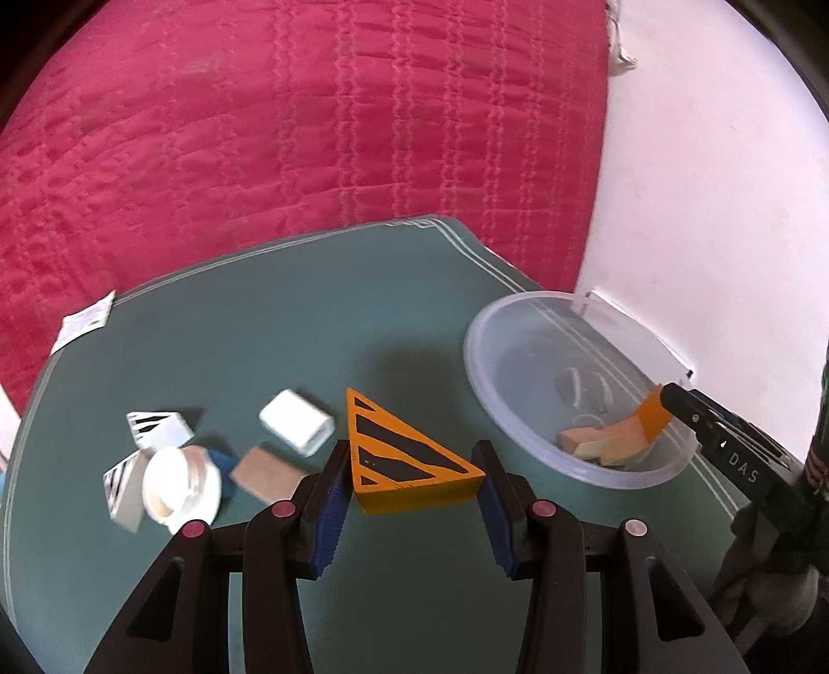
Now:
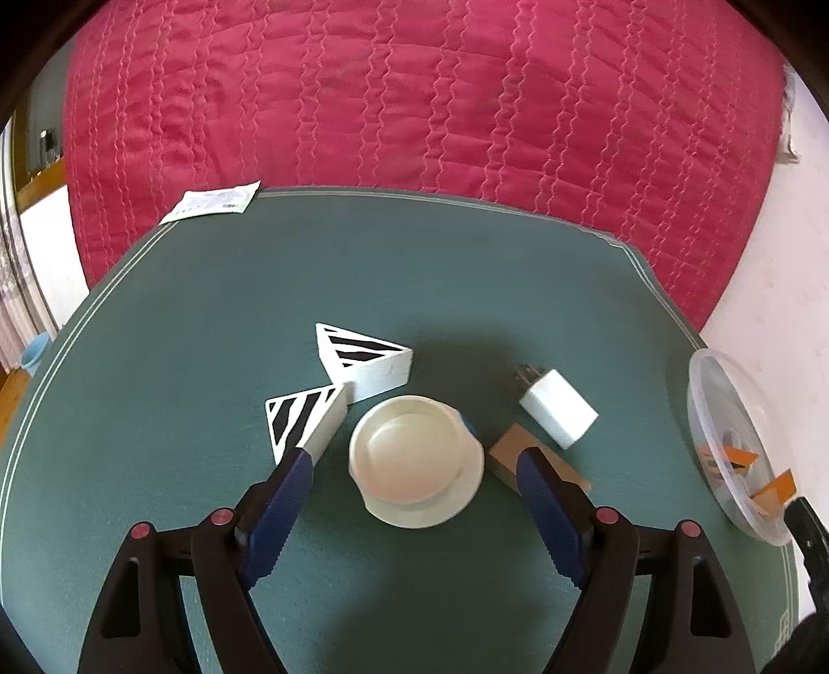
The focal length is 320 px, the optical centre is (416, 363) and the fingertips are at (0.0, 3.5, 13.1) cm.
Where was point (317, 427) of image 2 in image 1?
[129, 483]
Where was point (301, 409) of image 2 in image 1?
[120, 474]
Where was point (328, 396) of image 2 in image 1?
[132, 461]
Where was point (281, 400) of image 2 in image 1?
[111, 471]
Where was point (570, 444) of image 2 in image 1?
[304, 450]
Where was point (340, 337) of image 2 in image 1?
[139, 419]
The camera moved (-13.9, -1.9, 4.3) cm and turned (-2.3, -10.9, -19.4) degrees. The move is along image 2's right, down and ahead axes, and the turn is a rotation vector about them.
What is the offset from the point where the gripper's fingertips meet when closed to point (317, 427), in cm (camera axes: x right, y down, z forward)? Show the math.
Match in image 1: (129, 483)
Lens distortion: too large to triangulate
Estimated depth ~ 13.8 cm
Right of the camera ~ -4.5 cm
Down from the camera ~ 2.9 cm
Offset = (right, down, depth) - fingertips = (-4.5, 2.9, 13.8) - (0.0, 3.5, 13.1) = (-4.5, -0.6, 0.7) cm
If I closed now, would that point be between the fingertips? maybe
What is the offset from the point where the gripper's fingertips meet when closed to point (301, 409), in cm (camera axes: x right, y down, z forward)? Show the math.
Match in image 1: (120, 474)
Lens distortion: too large to triangulate
Estimated depth ~ 14.0 cm
Right of the camera ~ -5.3 cm
Down from the camera ~ 2.1 cm
Offset = (right, down, depth) - fingertips = (-5.3, 2.1, 14.0) - (0.0, 3.5, 13.1) = (-5.3, -1.4, 0.9) cm
If I closed now, would that point be between the fingertips? no
